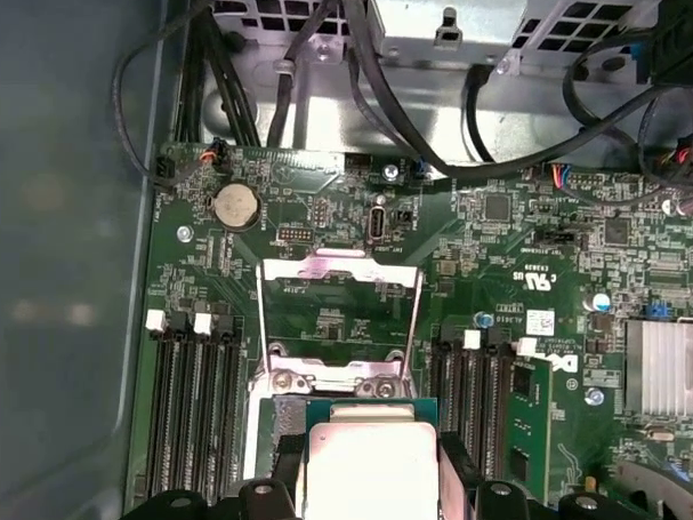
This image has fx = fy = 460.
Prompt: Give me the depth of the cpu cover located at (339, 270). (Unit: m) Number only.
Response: 0.21

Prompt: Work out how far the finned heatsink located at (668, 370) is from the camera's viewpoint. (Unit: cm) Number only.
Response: 20

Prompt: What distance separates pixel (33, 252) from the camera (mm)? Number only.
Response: 138

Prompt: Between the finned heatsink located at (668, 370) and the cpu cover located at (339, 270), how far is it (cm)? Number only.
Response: 15

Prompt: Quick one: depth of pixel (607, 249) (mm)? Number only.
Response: 215

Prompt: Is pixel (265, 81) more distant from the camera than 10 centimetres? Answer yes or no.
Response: Yes

